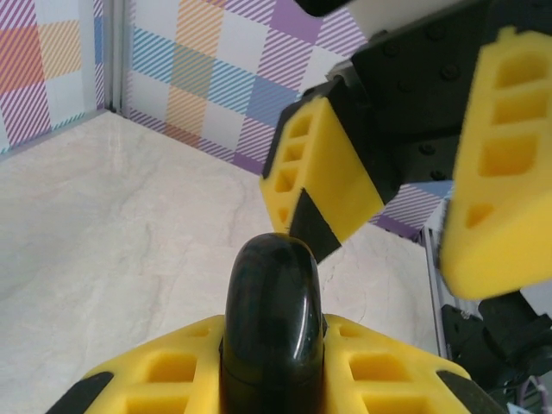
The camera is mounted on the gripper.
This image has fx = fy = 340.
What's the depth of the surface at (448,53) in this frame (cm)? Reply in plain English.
The camera is 11 centimetres from the surface at (448,53).

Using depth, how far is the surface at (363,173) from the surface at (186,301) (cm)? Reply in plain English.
Just about 34 centimetres.

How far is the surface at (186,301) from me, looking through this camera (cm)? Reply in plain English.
Somewhere near 42 centimetres.

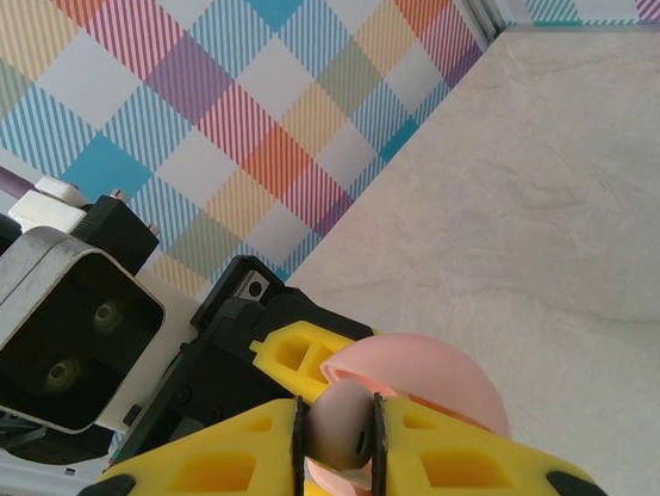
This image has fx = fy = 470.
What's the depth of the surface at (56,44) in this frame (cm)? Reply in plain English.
The camera is 55 centimetres from the surface at (56,44).

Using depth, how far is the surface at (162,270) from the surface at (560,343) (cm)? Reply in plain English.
Just about 55 centimetres.

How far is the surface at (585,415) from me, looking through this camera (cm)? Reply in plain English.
Somewhere near 38 centimetres.

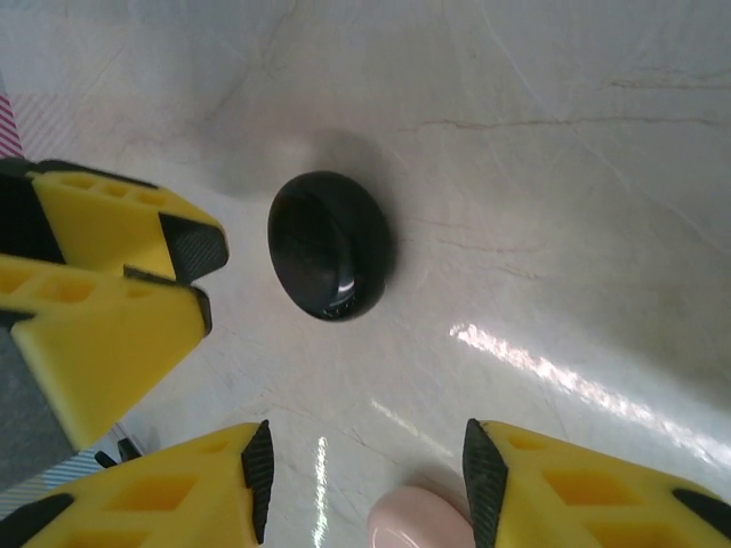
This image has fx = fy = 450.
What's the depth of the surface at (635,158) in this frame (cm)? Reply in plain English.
The camera is 9 centimetres from the surface at (635,158).

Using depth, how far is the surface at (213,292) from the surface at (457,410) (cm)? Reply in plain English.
Just about 16 centimetres.

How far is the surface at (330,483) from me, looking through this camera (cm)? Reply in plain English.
Somewhere near 21 centimetres.

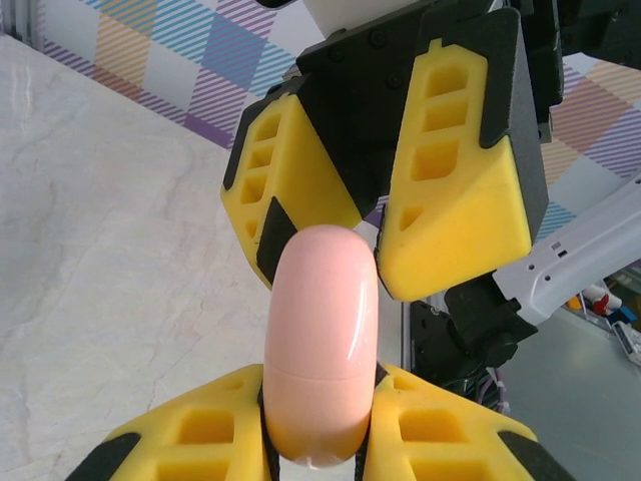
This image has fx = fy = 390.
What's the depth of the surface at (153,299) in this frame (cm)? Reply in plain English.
The camera is 39 centimetres from the surface at (153,299).

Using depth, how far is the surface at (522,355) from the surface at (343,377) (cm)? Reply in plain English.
Just about 64 centimetres.

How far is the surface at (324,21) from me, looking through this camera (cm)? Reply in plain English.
Somewhere near 15 centimetres.

